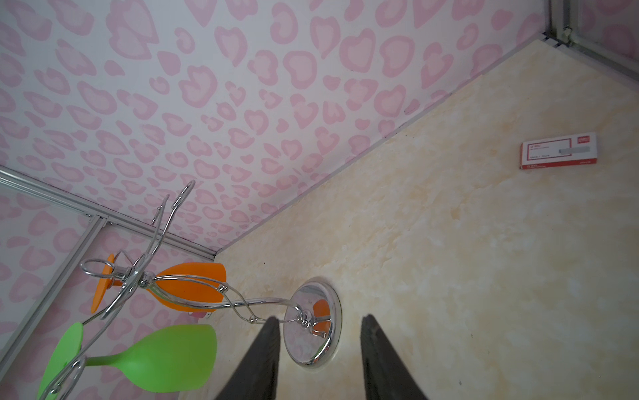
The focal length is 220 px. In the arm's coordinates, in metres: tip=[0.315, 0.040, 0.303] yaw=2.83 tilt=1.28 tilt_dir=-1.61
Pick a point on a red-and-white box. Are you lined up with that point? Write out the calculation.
Red-and-white box: pixel (564, 150)
Spot straight below the gripper: (483, 374)
Offset right in the picture ~ 0.192 m
Offset up in the picture ~ 0.213 m
Picture right, in the arm's axes = (cos(yaw), sin(yaw)) = (cos(2.83), sin(2.83)) = (-0.952, 0.307)
Picture up, in the arm's axes = (-sin(yaw), cos(yaw)) = (-0.307, -0.952)
Move = offset right * picture right + offset up * picture up = 0.192 * (-0.952, 0.307) + 0.213 * (-0.307, -0.952) = (-0.248, -0.144) m
Target = tip + move = (0.315, 0.040) + (-0.248, -0.144) = (0.067, -0.104) m
Distance to move = sqrt((-0.248)**2 + (-0.144)**2) = 0.287 m
Lined up (within 0.02 m)? 0.287 >= 0.02, so no
